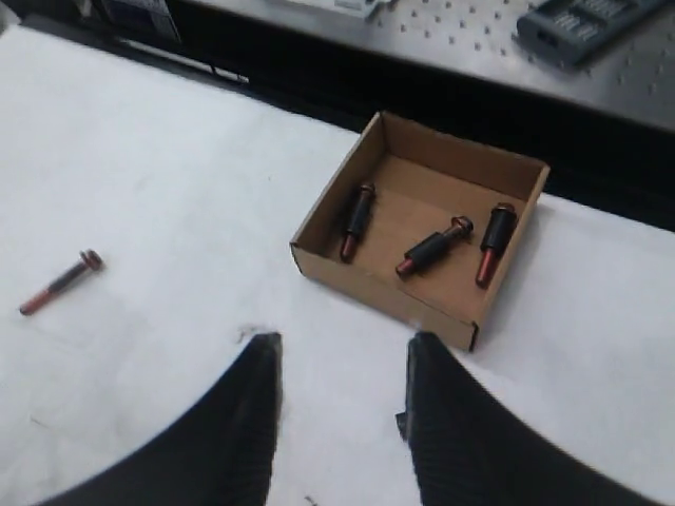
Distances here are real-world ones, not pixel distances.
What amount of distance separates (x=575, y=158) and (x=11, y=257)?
52.0cm

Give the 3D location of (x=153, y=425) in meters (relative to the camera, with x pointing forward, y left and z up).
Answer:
(0.373, 0.137, -0.141)

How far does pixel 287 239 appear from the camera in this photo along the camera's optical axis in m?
0.452

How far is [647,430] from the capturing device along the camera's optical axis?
339 mm

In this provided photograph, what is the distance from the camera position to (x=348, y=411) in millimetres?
364

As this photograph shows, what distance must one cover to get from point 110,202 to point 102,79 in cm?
19.0

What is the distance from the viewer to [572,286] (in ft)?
1.319

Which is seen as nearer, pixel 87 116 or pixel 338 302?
pixel 338 302

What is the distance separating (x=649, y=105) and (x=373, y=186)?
0.765 ft

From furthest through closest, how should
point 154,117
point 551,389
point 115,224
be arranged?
point 154,117
point 115,224
point 551,389

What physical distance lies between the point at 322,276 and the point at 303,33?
26.3 cm

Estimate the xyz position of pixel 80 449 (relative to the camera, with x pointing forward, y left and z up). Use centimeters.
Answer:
(36.8, 18.7, -15.7)

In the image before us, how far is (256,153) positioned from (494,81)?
9.19 inches

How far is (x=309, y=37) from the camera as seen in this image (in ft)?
1.715

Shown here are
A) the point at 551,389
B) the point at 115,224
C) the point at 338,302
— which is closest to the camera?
the point at 551,389

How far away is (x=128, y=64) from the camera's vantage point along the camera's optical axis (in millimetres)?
611

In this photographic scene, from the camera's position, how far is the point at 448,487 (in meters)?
0.087

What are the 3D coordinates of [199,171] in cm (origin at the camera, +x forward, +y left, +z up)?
(50.8, 14.2, 5.7)

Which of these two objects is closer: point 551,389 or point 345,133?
point 551,389

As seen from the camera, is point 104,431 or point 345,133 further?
point 345,133

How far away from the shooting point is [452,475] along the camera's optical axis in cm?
8.5

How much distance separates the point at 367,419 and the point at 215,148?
30.7 centimetres

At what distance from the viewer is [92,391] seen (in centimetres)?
39.2
